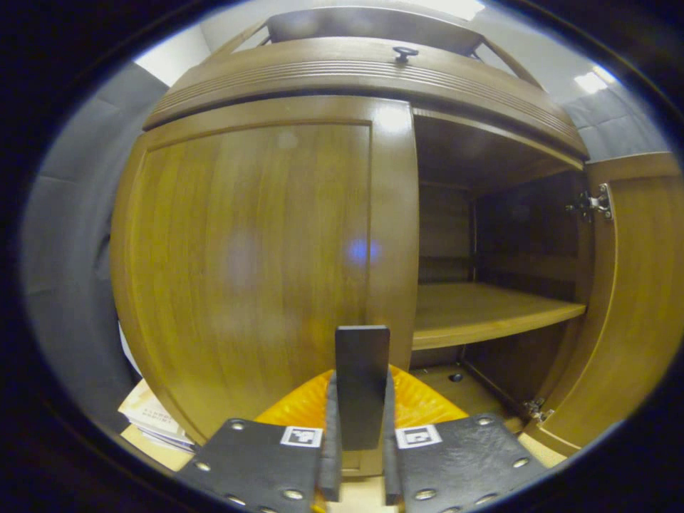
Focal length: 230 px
sensor-to-spot at [500, 139] distance (inches) = 7.0
camera proximity the inner shelf seen at [480, 313] vs the dark upright handle seen at [361, 385] = dark upright handle
lens-to-spot at [293, 232] distance (inches) = 6.1
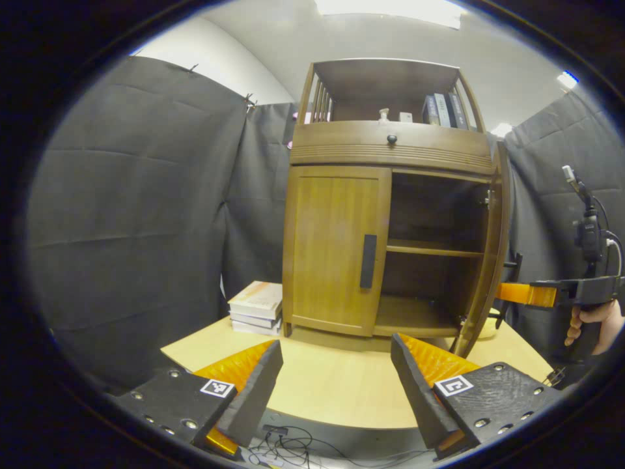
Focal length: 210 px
sensor-to-spot at [230, 253] distance (inches) = 47.0
lens-to-brown double-door shoe cabinet seen at [390, 146] distance (inches) = 19.6
